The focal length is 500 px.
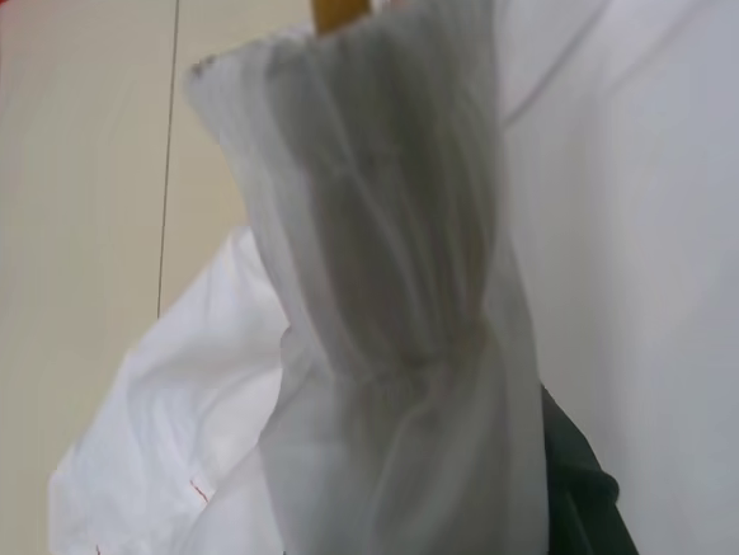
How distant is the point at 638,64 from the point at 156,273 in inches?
10.22

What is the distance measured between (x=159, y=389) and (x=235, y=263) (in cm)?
7.2

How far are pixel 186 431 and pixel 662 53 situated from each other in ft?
0.815

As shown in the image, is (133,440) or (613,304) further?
(133,440)

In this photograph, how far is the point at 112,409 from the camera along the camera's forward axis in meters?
0.261

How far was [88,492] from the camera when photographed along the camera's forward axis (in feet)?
0.857

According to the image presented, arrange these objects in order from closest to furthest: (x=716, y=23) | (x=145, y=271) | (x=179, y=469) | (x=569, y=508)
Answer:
(x=569, y=508), (x=716, y=23), (x=179, y=469), (x=145, y=271)

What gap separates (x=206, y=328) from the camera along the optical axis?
23.4cm

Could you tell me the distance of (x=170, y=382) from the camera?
23.7 cm

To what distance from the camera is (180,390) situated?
23.3cm

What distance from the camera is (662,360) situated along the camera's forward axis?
170 millimetres

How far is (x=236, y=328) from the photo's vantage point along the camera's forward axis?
226mm

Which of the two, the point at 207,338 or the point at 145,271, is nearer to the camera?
the point at 207,338

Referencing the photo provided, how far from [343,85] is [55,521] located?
315 millimetres

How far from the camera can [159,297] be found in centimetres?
28.9

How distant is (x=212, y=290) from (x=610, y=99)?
186 mm

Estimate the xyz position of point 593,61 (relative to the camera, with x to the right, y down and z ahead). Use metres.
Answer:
(0.087, -0.084, 0.193)

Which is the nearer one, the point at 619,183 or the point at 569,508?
the point at 569,508

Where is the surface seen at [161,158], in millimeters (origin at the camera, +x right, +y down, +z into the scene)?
(-124, -71, 303)

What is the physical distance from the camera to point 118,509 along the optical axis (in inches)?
9.87

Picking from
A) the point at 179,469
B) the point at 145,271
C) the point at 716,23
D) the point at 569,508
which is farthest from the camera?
the point at 145,271

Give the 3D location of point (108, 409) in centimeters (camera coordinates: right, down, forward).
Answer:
(-13.8, 7.0, 26.4)

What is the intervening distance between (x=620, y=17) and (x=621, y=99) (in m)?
0.032
